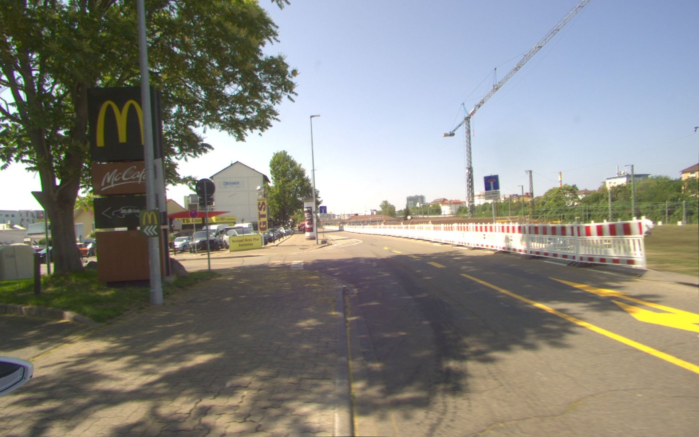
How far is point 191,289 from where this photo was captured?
8.61m

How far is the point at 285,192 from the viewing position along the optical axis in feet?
241

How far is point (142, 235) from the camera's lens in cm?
679

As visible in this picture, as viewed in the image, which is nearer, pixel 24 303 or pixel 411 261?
pixel 24 303

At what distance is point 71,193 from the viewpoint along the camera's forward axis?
9.16 m

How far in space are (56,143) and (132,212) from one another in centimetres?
237

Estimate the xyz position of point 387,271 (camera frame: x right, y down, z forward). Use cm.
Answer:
(118, 139, 1115)

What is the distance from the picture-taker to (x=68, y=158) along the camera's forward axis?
9.44 meters

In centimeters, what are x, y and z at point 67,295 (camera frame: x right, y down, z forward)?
(-542, 131, 688)

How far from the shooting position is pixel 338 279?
10.4m

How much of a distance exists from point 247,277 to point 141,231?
10.7 ft

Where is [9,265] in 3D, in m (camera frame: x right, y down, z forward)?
(-13.59, 1.54, 14.27)

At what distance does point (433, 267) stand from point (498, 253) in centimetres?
374

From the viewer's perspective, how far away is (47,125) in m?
7.26

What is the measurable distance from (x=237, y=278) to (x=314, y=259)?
6723mm

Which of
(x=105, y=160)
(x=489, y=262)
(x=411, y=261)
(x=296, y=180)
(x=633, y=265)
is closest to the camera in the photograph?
(x=633, y=265)

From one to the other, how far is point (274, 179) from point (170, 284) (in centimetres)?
6725

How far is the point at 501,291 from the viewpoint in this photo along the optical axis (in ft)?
23.2

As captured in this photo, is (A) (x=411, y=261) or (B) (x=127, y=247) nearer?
(B) (x=127, y=247)

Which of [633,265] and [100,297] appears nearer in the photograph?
[100,297]

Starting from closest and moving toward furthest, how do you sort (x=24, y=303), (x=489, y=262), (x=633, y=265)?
(x=24, y=303)
(x=633, y=265)
(x=489, y=262)

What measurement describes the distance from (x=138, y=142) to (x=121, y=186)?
3.34 ft

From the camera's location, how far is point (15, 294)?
7697 millimetres
